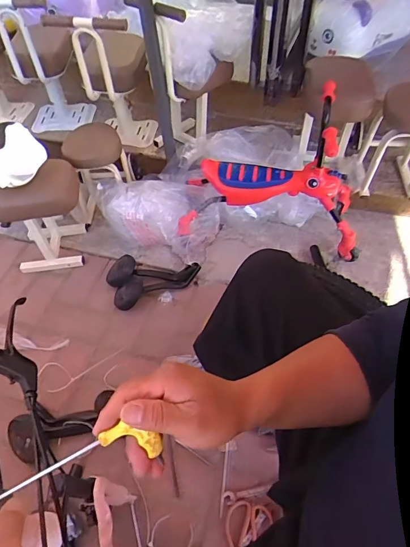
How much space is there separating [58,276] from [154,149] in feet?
1.913

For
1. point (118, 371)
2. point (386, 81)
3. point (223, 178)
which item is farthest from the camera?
point (386, 81)

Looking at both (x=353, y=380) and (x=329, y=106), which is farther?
(x=329, y=106)

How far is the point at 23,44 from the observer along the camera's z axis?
1.267m

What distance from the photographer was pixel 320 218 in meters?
1.349

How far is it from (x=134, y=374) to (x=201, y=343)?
25.5 cm

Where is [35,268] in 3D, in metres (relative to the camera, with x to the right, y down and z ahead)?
(-0.538, -0.015, 1.279)

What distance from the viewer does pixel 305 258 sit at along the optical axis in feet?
4.354

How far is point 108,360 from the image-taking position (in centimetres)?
109.9

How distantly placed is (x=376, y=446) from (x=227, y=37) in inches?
45.23

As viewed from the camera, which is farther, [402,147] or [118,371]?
[402,147]

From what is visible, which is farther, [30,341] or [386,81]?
[386,81]

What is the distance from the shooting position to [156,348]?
3.699ft

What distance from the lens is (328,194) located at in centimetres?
118.1

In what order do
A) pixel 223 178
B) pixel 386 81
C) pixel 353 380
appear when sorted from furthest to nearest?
pixel 386 81, pixel 223 178, pixel 353 380

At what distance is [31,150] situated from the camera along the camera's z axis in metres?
1.078

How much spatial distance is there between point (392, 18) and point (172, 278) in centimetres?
114.8

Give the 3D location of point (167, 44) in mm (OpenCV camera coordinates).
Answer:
(-105, -646, 1133)

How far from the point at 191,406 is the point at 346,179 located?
3.831 feet

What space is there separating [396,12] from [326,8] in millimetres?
232

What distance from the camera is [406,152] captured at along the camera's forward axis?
134.5 centimetres

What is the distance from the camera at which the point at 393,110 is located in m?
1.088

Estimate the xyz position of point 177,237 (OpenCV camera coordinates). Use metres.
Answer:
(-0.085, -0.111, 1.241)
